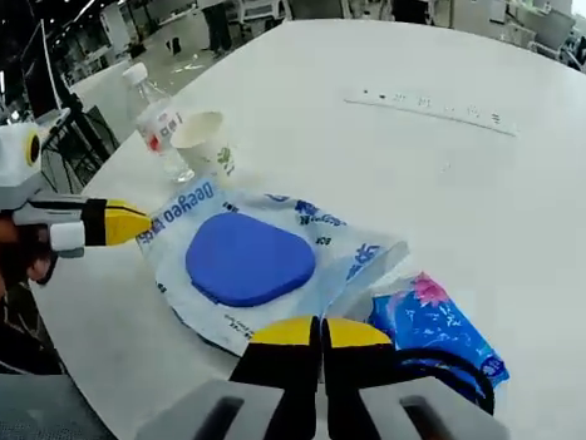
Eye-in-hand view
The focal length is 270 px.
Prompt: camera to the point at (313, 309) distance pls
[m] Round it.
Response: Looks like 0.14 m.

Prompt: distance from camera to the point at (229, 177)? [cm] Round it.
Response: Approximately 32 cm.

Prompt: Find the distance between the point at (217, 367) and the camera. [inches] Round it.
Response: Somewhere near 8 in.

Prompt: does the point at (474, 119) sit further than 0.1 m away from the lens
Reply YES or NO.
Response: YES

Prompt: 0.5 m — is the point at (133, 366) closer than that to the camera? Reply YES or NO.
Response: YES

